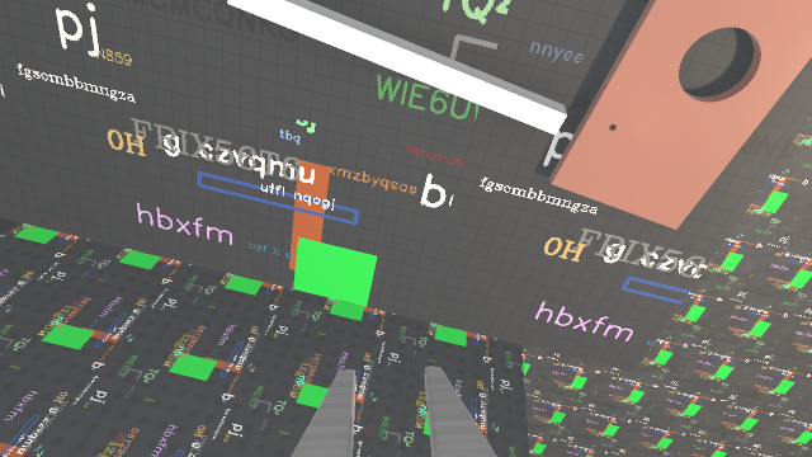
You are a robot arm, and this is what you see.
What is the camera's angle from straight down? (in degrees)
34 deg
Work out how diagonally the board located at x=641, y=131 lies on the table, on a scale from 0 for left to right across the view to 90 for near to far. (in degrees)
72 deg
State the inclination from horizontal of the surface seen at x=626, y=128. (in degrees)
0 deg
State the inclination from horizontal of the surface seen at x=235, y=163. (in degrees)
0 deg
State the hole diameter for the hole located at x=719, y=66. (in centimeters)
4.3 cm
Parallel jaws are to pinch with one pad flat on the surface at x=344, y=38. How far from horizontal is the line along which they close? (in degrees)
90 deg
